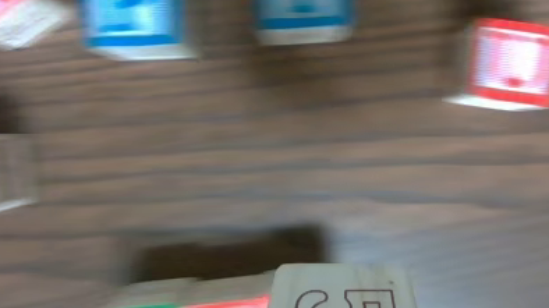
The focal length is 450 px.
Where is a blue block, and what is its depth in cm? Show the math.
Position in the image: (133, 4)
Opposite edges: (83, 12), (185, 6)
Size in the image = sqrt((185 - 83)^2 + (12 - 6)^2) = 102 px
Physical size ≈ 3.5 cm
Distance = focal length * physical size / size in the image = 450 * 3.5 / 102 = 15.4 cm
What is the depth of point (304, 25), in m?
0.164
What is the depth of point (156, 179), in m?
0.196
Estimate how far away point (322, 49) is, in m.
0.195
